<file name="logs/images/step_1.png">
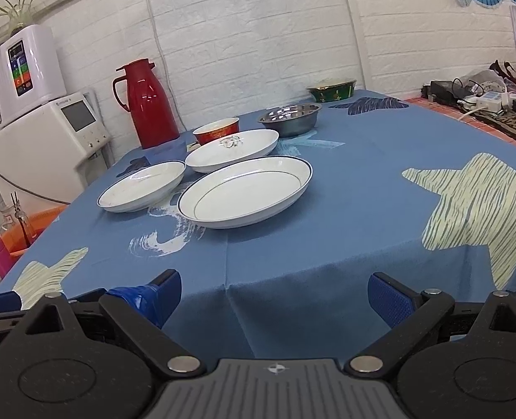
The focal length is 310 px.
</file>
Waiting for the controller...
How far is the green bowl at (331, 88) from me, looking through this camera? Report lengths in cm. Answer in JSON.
{"result_cm": 87.2}
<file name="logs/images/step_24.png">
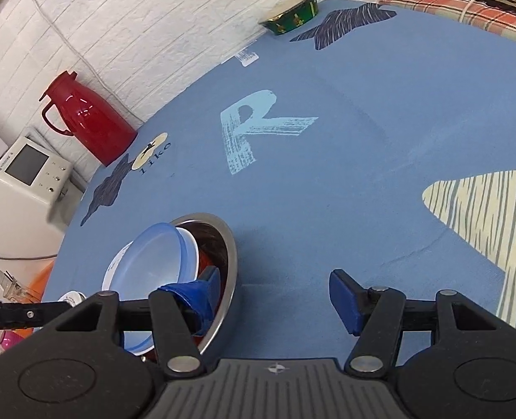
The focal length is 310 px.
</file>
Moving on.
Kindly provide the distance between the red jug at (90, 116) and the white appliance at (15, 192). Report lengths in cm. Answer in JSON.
{"result_cm": 30.6}
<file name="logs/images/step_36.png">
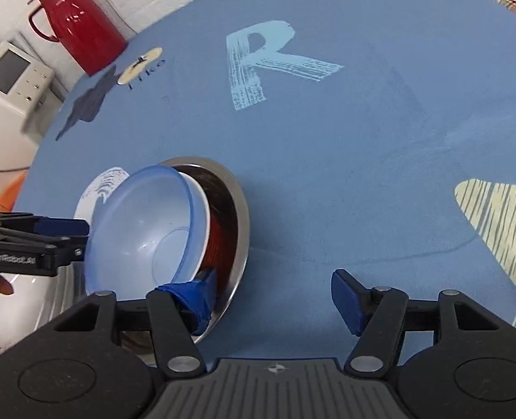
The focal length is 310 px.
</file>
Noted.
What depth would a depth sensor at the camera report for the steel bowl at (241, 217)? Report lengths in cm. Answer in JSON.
{"result_cm": 14.9}
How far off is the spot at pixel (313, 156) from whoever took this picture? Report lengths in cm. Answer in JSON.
{"result_cm": 23.1}
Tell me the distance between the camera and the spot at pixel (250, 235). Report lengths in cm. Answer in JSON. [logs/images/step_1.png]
{"result_cm": 34.2}
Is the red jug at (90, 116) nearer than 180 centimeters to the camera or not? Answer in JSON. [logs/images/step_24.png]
{"result": true}
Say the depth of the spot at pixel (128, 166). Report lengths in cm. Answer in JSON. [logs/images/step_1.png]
{"result_cm": 82.8}
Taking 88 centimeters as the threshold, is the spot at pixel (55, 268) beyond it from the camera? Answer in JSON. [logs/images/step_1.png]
{"result": false}
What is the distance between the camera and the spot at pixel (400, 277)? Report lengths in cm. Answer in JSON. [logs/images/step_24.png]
{"result_cm": 16.8}
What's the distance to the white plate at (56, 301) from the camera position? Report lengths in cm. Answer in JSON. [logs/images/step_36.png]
{"result_cm": 22.3}
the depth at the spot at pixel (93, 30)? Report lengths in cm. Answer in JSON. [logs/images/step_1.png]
{"result_cm": 87.9}
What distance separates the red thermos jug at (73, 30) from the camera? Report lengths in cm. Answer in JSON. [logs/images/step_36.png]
{"result_cm": 57.2}
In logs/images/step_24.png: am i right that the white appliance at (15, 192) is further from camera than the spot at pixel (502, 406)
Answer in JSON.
{"result": true}
